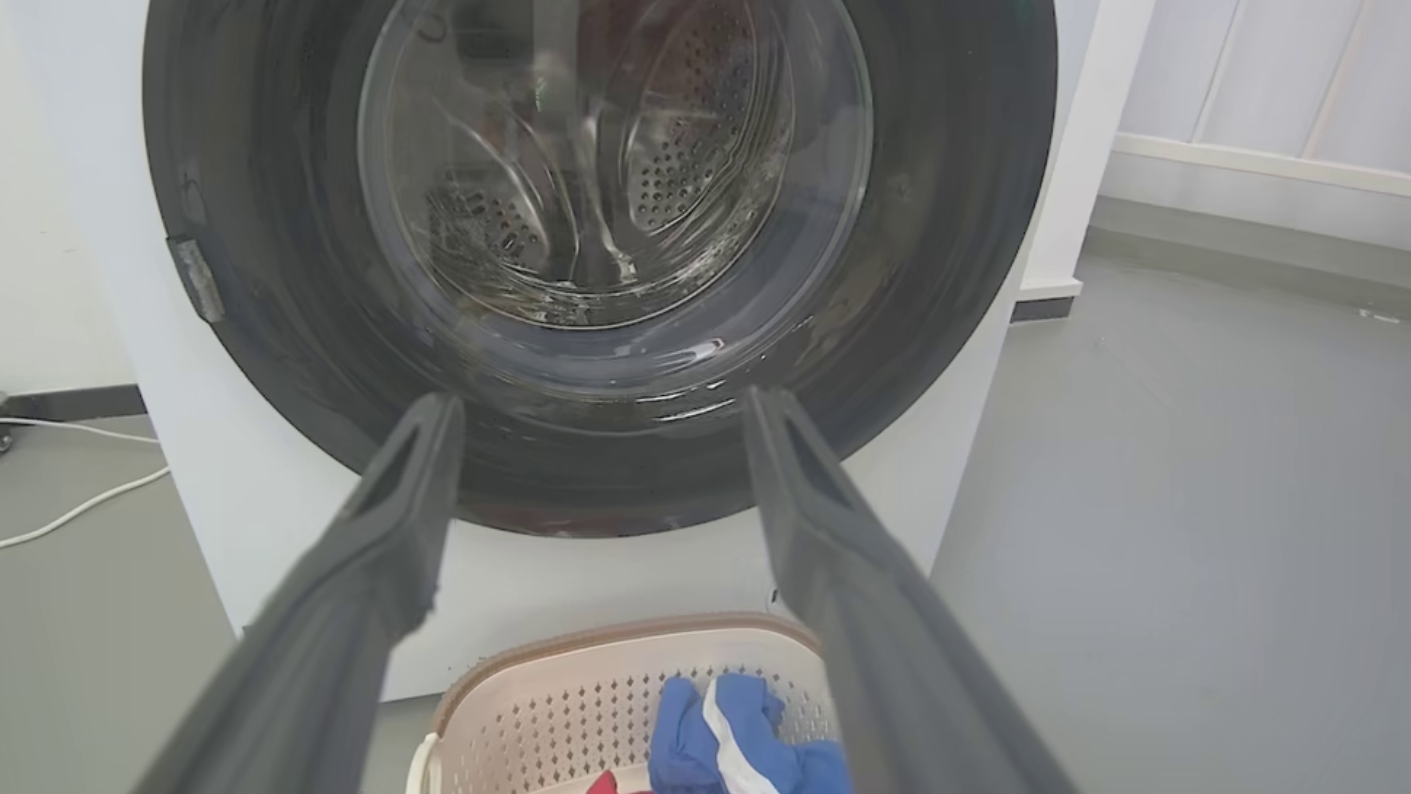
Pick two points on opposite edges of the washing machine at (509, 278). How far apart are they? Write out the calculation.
Actual size ≈ 54.0 cm
Edge pixels: (104, 278), (1014, 278)
Size in pixels = 1014 - 104 = 910 px
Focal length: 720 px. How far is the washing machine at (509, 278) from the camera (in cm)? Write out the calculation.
Distance = focal length * actual size / size in pixels = 720 * 54.0 / 910 = 42.7 cm
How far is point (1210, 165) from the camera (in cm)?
164.7
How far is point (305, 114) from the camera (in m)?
0.369
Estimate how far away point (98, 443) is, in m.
1.003
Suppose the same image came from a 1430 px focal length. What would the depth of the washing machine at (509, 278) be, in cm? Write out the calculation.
Distance = focal length * actual size / size in pixels = 1430 * 54.0 / 910 = 84.9 cm
